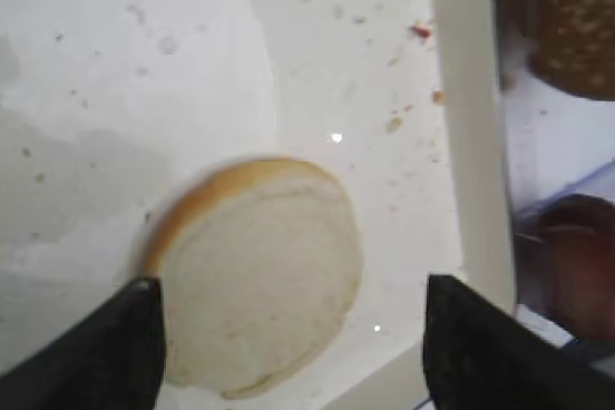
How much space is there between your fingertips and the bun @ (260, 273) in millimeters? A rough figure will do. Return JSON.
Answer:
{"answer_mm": 100}
